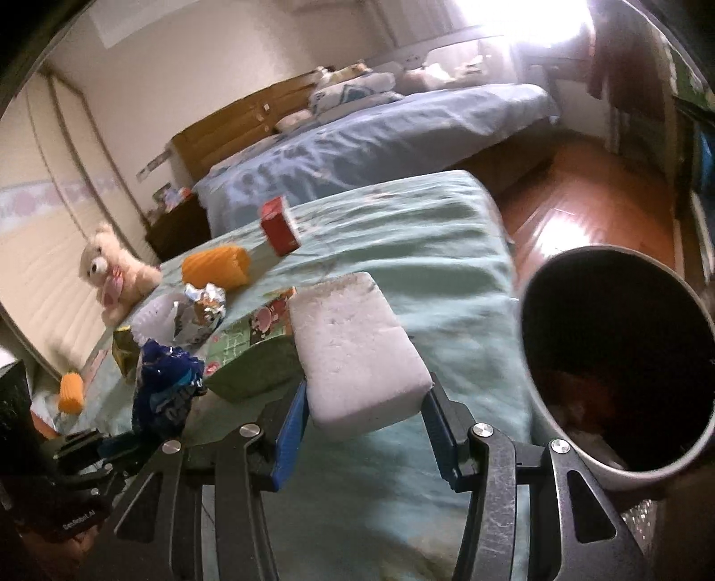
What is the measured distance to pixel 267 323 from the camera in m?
0.158

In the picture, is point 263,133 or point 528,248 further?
point 263,133

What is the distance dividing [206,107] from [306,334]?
9.095 feet

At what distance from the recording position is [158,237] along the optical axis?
1717 millimetres

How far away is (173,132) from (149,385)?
8.797 ft

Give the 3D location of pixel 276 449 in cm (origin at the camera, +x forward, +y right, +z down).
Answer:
(7.2, -2.6, 4.3)

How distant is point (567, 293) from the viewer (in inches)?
7.77

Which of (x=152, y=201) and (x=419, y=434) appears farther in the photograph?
(x=152, y=201)

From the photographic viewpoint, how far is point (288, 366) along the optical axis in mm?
161

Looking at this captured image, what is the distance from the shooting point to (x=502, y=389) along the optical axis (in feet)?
0.401

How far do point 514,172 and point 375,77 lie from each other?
3.684ft

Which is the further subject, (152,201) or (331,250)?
(152,201)

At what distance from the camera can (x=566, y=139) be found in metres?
1.484

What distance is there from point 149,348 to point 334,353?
0.120 metres

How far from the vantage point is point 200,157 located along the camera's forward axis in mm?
1831

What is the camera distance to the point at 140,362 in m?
0.127

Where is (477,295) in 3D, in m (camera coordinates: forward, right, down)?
(0.170, 0.075, -0.007)
